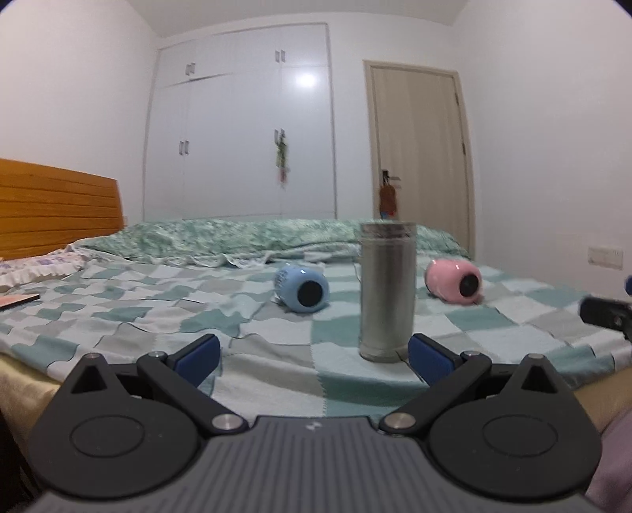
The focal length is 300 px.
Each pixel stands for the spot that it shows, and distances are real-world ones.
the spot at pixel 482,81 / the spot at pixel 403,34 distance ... 92 centimeters
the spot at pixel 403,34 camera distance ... 212 centimeters
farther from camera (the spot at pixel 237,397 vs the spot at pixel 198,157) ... the spot at pixel 198,157
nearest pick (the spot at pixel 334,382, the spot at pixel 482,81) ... the spot at pixel 334,382
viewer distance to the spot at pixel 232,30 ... 213 centimeters
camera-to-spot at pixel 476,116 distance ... 209 centimeters
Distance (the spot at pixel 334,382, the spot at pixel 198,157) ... 253 centimeters
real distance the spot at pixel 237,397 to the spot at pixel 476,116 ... 277 centimeters
